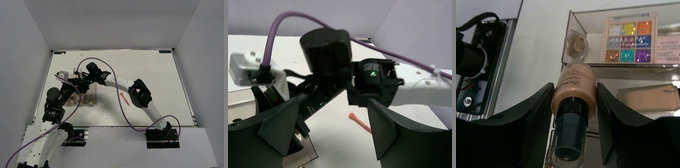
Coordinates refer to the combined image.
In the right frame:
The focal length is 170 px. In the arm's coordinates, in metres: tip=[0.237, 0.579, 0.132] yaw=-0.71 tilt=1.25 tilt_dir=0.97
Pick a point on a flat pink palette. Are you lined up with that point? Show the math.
Flat pink palette: pixel (678, 49)
Where the gripper would land if lowered vertically: (575, 87)
Gap right in the image ≈ 0.105 m
Gap up in the image ≈ 0.054 m
Image right, in the arm's axes = (cos(yaw), sin(yaw)) = (cos(-0.71), sin(-0.71)) = (0.758, -0.652)
Image up, in the arm's axes = (-sin(yaw), cos(yaw)) = (0.652, 0.758)
Move = gap right * image right + gap up * image up = 0.105 * (0.758, -0.652) + 0.054 * (0.652, 0.758) = (0.115, -0.028) m
New position = tip + move = (0.237, 0.579) + (0.115, -0.028) = (0.352, 0.551) m
Length of the move = sqrt(0.115^2 + (-0.028)^2) = 0.118 m
Lined up (within 0.02 m)? 0.118 >= 0.02, so no
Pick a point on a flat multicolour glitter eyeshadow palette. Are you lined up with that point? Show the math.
Flat multicolour glitter eyeshadow palette: pixel (629, 38)
Where the gripper would land if lowered vertically: (575, 87)
Gap right in the image ≈ 0.050 m
Gap up in the image ≈ 0.076 m
Image right, in the arm's axes = (cos(yaw), sin(yaw)) = (cos(-0.71), sin(-0.71)) = (0.758, -0.652)
Image up, in the arm's axes = (-sin(yaw), cos(yaw)) = (0.652, 0.758)
Move = gap right * image right + gap up * image up = 0.050 * (0.758, -0.652) + 0.076 * (0.652, 0.758) = (0.087, 0.025) m
New position = tip + move = (0.237, 0.579) + (0.087, 0.025) = (0.324, 0.604) m
Length of the move = sqrt(0.087^2 + 0.025^2) = 0.091 m
Lined up (within 0.02 m)? 0.091 >= 0.02, so no
